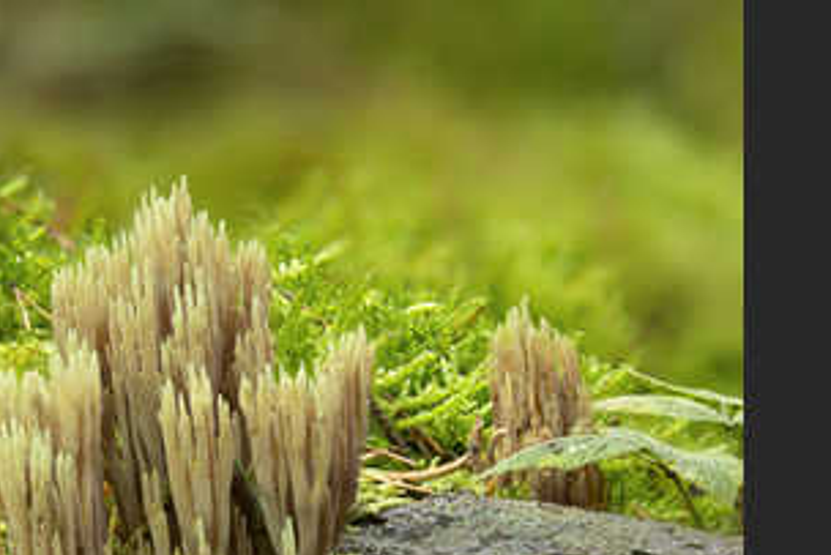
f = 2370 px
### Which is nearest the camera out of the green leaf seen at column 630, row 444 and pixel column 411, row 31?
the green leaf seen at column 630, row 444

### How far into the scene is pixel column 474, row 518, counting from the camera?
approximately 30.6 cm

### How far away does pixel column 414, row 9 sit from the point where this was shot?
approximately 35.2 cm

### Need depth of pixel column 1, row 411 from the camera.
approximately 27.3 cm

